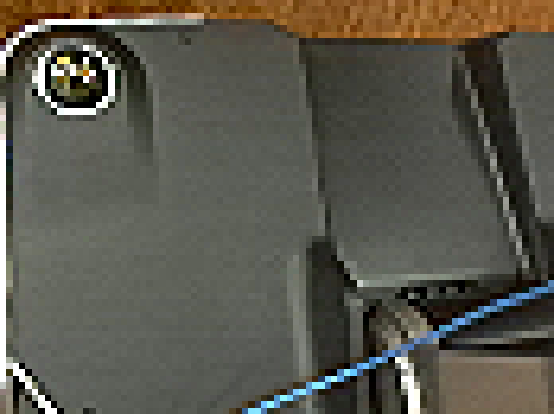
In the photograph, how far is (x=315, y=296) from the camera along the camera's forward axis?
0.405 meters

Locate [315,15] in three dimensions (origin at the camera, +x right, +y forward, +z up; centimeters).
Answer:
(5.3, 80.2, 25.9)

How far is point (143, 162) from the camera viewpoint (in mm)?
425

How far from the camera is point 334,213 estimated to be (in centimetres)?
47.1

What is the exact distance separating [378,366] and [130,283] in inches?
6.94

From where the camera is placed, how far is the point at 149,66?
443 mm

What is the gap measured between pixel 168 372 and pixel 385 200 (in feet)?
0.738

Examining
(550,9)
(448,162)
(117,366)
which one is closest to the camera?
(117,366)

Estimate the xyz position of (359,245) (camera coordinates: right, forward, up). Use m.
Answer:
(0.067, 0.463, -0.031)

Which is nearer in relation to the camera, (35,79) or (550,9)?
(35,79)

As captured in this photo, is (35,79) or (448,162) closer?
(35,79)

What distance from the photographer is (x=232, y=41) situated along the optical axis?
0.460 m

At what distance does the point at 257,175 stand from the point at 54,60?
0.527 feet

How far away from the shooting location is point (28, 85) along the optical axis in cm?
41.9

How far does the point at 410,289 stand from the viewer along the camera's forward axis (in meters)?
0.456

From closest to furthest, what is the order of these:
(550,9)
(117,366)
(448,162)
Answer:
(117,366) → (448,162) → (550,9)

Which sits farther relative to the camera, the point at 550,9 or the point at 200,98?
the point at 550,9

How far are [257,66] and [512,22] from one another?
590mm

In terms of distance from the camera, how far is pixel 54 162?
411mm

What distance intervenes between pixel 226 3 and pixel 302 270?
1.578ft

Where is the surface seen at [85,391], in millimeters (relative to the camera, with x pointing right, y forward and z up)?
(-122, 375, -119)

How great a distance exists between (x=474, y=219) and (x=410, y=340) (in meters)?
0.188

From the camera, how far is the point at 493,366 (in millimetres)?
303
